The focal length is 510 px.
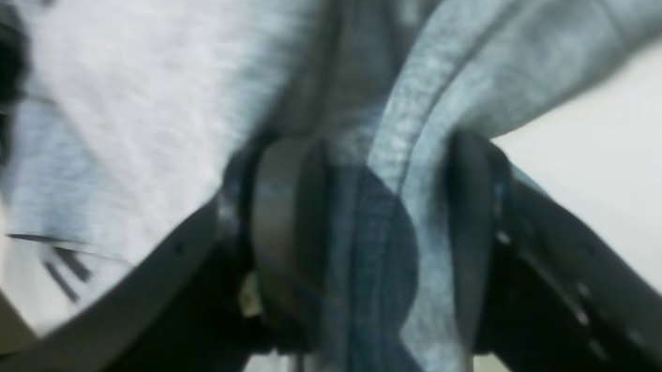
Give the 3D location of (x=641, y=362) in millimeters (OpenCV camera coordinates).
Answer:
(34, 20, 52)

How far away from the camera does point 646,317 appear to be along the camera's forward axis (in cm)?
5.7

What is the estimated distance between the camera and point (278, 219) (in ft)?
0.28

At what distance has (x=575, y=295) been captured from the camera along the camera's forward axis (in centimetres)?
6.2

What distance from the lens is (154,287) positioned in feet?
0.25

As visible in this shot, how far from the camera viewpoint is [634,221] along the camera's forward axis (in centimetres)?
8.3

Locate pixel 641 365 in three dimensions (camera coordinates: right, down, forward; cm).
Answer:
(3.4, 2.0, 5.2)

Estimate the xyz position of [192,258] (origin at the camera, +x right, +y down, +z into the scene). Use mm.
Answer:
(-20, 11, 81)

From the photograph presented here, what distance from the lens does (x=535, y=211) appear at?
76mm

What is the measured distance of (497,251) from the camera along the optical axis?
0.08 metres

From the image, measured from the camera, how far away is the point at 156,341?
0.07 metres

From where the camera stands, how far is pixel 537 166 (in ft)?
0.30
